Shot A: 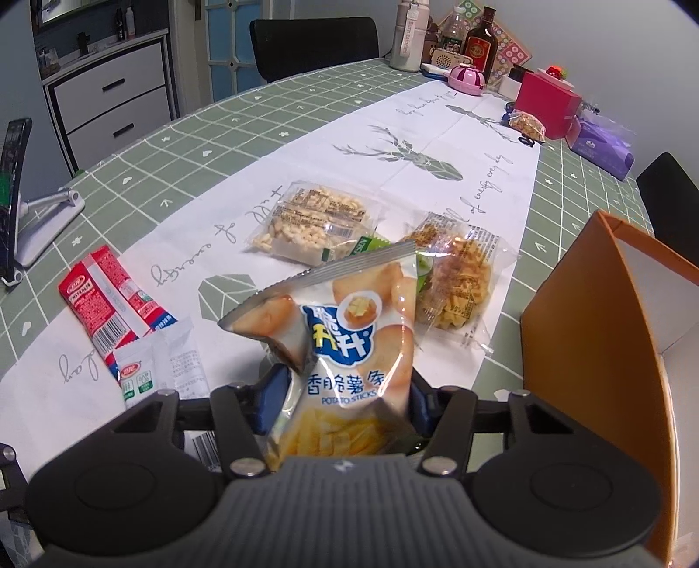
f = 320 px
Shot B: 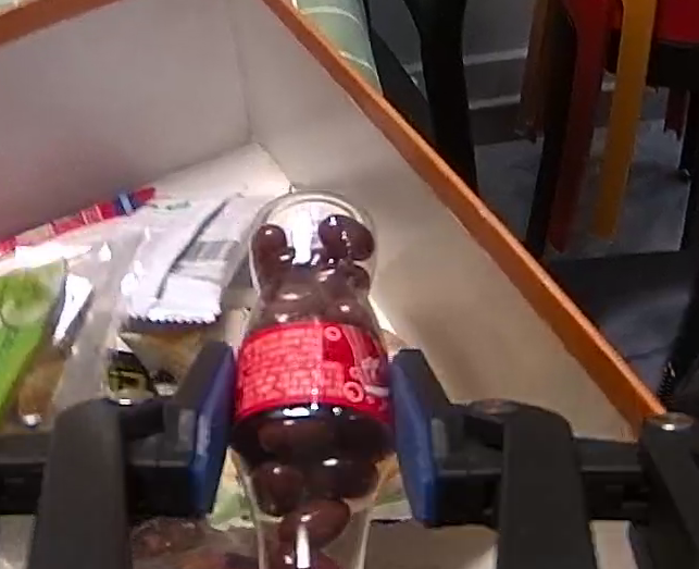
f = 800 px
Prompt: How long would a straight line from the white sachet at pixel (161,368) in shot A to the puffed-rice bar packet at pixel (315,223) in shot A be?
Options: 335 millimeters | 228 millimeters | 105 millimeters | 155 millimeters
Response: 155 millimeters

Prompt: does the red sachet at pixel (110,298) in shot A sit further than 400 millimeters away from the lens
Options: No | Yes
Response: No

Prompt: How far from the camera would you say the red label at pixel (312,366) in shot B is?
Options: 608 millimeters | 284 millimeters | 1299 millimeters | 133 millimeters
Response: 133 millimeters

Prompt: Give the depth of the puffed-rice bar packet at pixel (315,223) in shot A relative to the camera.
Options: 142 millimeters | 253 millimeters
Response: 253 millimeters

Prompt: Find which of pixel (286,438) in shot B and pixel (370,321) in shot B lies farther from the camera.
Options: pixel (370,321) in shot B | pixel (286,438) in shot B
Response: pixel (370,321) in shot B

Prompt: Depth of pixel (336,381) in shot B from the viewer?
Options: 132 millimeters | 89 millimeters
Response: 132 millimeters

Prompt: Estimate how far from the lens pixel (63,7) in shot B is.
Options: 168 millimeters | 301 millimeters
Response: 301 millimeters

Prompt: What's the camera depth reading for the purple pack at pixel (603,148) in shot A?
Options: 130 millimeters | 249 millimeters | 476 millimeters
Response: 476 millimeters

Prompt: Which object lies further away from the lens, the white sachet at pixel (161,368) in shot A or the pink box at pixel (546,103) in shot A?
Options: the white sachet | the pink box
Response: the pink box

